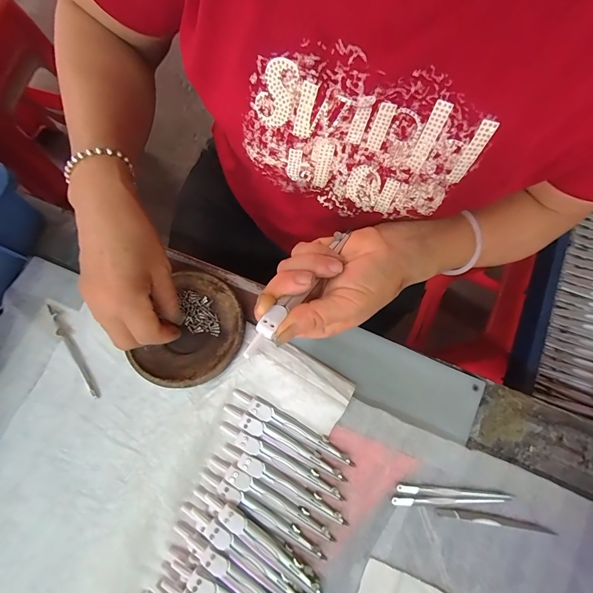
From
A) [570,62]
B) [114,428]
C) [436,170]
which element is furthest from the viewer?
[114,428]

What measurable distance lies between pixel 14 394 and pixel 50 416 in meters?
0.045

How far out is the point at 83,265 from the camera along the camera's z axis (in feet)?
0.861

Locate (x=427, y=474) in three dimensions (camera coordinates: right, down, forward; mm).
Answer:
(123, 167, 307)

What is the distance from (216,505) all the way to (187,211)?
0.371m

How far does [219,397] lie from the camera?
31.1 centimetres

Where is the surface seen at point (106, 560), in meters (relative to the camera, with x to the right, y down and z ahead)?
(-0.161, 0.224, 0.278)

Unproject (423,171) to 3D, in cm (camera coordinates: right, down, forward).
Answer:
(8.8, -8.6, 22.5)

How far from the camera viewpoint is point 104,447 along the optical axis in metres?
0.306

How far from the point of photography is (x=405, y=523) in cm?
30.0

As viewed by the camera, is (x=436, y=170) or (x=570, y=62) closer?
(x=570, y=62)

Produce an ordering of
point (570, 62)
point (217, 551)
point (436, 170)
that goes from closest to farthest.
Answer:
point (570, 62) → point (436, 170) → point (217, 551)

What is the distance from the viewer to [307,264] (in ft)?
0.769

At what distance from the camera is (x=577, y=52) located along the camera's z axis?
16.2 cm

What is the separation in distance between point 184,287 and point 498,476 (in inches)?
13.94

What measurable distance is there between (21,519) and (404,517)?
0.346 meters

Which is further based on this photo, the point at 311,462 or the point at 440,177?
the point at 311,462

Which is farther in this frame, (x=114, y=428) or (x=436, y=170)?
(x=114, y=428)

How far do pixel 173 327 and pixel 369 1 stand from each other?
26.8 cm

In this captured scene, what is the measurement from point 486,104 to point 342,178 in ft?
0.339

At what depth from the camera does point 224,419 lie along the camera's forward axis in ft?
1.038

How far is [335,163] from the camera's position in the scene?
249mm

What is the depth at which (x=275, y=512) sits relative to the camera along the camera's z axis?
0.978ft
